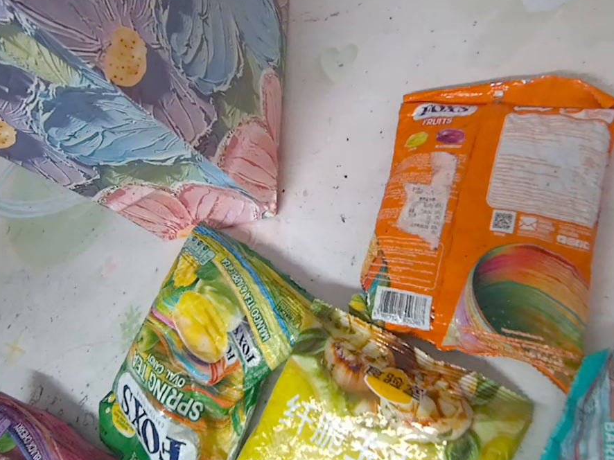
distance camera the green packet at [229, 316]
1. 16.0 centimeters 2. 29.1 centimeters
2

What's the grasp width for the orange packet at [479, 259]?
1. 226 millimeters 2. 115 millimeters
2

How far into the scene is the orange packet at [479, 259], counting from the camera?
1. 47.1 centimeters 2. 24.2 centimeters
2

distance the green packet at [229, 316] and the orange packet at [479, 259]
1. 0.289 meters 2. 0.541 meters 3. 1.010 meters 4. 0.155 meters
4

